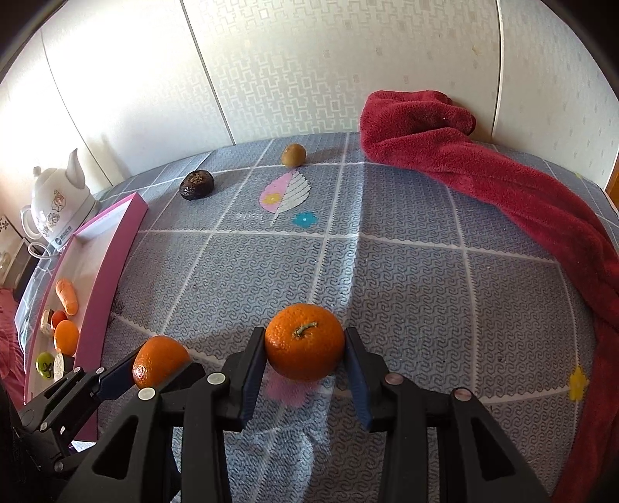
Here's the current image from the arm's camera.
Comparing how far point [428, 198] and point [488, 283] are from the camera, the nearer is point [488, 283].
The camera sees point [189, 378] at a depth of 11.0 centimeters.
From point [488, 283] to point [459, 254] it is 3.1 centimeters.
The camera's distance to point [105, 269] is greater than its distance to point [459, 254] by 3.4 centimeters.
